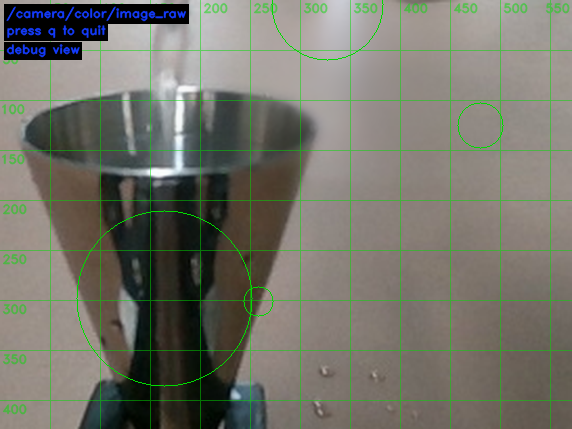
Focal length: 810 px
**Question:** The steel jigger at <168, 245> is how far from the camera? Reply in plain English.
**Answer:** Looks like 4.3 inches.

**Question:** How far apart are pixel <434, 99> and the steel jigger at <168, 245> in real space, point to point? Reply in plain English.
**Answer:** 23.0 inches

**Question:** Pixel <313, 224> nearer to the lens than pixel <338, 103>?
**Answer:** Yes

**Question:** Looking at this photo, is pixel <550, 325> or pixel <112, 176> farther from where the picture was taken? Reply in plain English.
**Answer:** Pixel <550, 325> is more distant.

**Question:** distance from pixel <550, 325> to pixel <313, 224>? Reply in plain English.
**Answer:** Around 5.3 inches.

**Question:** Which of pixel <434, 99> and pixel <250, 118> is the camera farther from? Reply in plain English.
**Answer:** Pixel <434, 99> is further away.

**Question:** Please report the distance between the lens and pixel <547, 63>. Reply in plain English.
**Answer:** It's 31.3 inches away.

